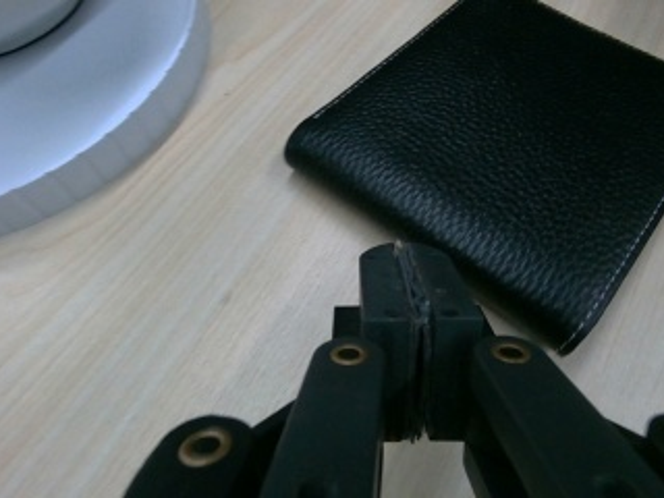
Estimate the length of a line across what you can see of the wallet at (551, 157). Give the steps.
Physical span ≈ 9.8 cm
Opposite edges: (398, 50), (653, 228)
Span in pixels = √((653 − 398)² + (228 − 50)²) = 311 px
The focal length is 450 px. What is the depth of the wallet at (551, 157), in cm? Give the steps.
Depth = focal length × physical span / span in pixels = 450 × 9.8 / 311 = 14.2 cm
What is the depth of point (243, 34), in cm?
17.7
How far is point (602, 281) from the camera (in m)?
0.117
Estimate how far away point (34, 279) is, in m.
0.131
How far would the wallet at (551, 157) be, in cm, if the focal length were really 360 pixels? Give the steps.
Depth = focal length × physical span / span in pixels = 360 × 9.8 / 311 = 11.3 cm
